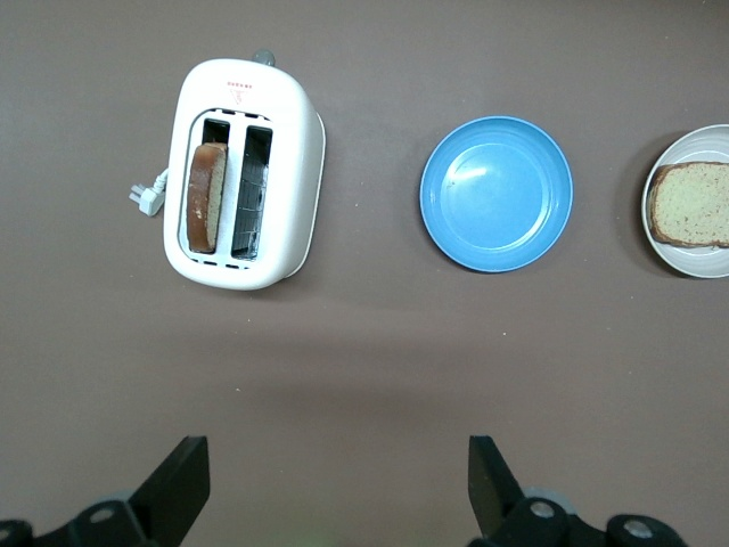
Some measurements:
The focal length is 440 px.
From fingertips to the toaster at (242, 171), what's the distance (centimeters)? No need to be exact. Leave out the unit.
34
